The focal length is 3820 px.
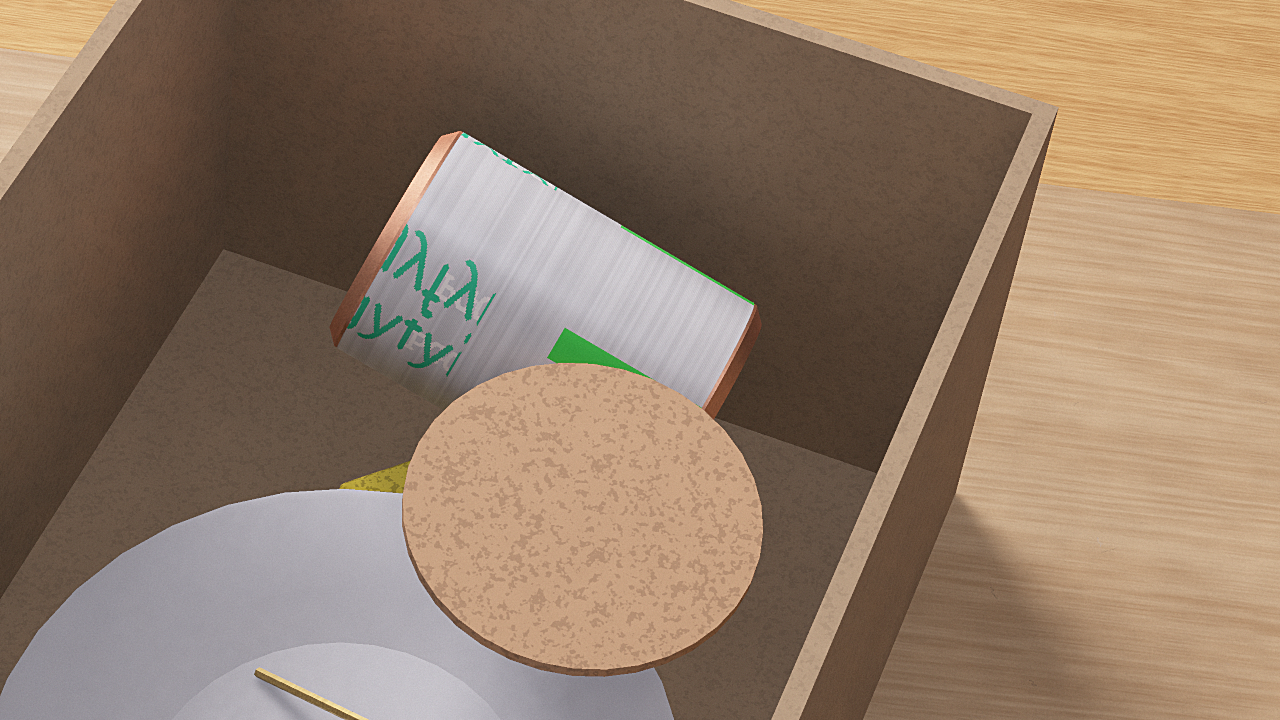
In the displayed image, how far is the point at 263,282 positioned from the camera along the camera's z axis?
1.251 metres

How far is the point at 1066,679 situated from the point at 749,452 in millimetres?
127

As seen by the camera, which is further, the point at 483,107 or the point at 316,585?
the point at 483,107

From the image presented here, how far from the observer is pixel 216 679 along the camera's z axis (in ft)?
3.556

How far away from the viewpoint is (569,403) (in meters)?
1.086

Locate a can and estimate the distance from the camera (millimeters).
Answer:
(530, 289), 1097 millimeters

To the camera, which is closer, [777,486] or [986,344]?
[986,344]

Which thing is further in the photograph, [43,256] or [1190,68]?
[1190,68]

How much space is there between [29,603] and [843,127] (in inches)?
11.14

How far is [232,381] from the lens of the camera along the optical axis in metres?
1.219

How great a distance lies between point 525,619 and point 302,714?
0.258ft

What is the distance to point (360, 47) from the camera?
1175mm

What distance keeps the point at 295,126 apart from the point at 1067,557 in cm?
28.1

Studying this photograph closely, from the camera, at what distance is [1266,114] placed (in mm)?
2411

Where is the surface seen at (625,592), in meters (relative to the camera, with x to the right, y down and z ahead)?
(-0.004, 0.064, 1.052)

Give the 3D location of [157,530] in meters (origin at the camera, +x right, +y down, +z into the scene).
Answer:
(-0.148, 0.052, 1.173)

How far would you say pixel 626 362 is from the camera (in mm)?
1098

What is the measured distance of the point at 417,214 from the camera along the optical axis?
3.595 feet
